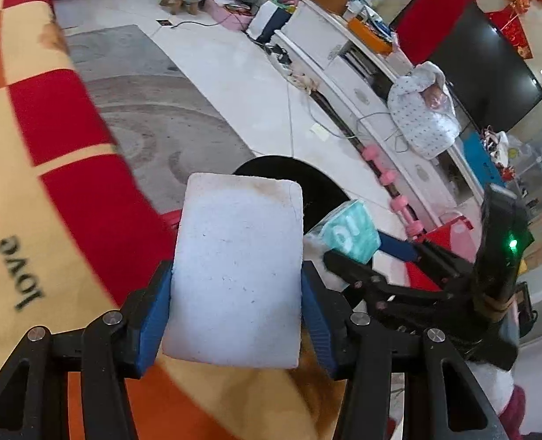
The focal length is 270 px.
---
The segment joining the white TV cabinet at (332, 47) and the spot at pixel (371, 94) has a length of 0.35 m.
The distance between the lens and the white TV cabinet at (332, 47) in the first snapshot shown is 1.30 m.
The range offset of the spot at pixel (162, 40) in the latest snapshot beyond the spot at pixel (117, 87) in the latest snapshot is 0.26 m.
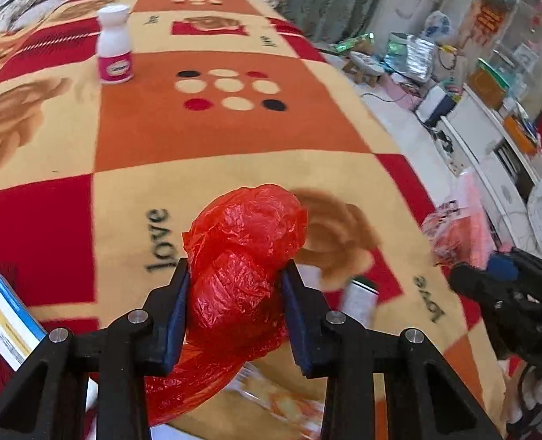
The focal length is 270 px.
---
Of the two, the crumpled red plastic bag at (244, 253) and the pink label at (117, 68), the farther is the pink label.
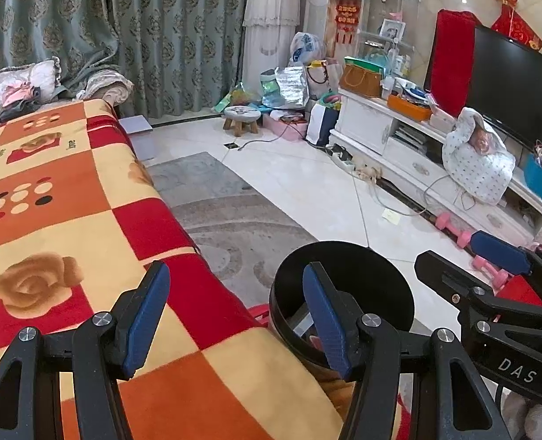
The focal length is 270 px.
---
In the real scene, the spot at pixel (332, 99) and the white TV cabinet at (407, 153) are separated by 0.71 m, point to point.
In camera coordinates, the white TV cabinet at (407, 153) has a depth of 1.43 m.
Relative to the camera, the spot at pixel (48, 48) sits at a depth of 0.98 m.
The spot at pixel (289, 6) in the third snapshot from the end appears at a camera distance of 1.34 m.
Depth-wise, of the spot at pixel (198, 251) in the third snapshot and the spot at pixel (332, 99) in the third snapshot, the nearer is the spot at pixel (198, 251) in the third snapshot.
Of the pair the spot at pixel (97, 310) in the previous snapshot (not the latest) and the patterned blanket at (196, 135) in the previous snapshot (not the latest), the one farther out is the patterned blanket at (196, 135) in the previous snapshot (not the latest).
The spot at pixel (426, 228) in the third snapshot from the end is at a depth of 1.41 m.
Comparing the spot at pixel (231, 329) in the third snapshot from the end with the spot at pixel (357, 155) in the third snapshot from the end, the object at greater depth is the spot at pixel (357, 155) in the third snapshot from the end.
